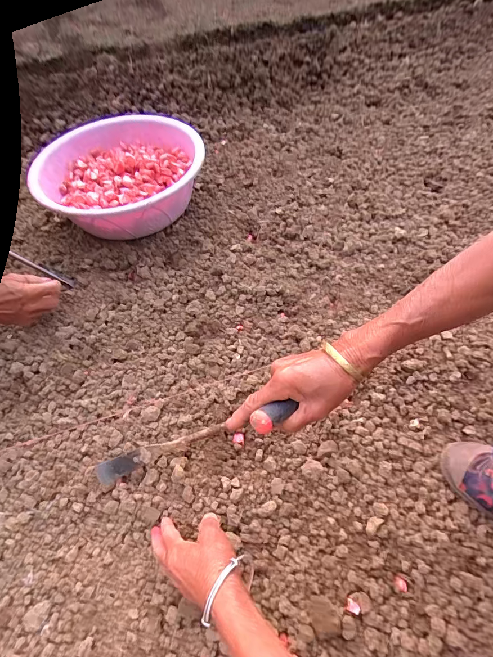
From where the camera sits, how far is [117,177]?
0.754 m

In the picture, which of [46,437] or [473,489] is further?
[46,437]

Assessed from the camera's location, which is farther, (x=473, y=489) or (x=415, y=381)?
(x=415, y=381)

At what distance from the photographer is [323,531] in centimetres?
44.0

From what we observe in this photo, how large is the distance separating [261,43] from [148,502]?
4.267ft

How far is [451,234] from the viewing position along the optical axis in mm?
731

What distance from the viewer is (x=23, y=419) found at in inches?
21.19

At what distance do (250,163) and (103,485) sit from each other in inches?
32.86

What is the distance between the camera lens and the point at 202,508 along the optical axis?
453mm

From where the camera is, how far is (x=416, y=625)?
38.6 cm

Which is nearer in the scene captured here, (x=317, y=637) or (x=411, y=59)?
(x=317, y=637)

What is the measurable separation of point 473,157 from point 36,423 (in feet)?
3.820

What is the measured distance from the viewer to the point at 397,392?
52.9 centimetres

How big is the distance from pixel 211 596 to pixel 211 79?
129.3 centimetres

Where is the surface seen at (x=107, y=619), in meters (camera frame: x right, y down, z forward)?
(-0.169, 0.353, 0.403)

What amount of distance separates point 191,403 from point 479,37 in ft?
5.420

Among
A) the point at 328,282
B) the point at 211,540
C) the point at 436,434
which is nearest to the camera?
the point at 211,540

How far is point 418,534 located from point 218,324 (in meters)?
0.424

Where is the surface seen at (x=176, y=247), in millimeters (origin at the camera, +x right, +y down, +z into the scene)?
(-155, -178, 733)

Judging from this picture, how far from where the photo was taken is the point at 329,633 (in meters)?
0.377

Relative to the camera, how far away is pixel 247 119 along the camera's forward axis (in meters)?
1.028

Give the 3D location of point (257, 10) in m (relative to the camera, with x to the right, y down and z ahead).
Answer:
(0.058, -1.694, 1.767)

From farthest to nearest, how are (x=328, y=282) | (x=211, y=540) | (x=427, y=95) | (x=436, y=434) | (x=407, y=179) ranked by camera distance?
(x=427, y=95) → (x=407, y=179) → (x=328, y=282) → (x=436, y=434) → (x=211, y=540)
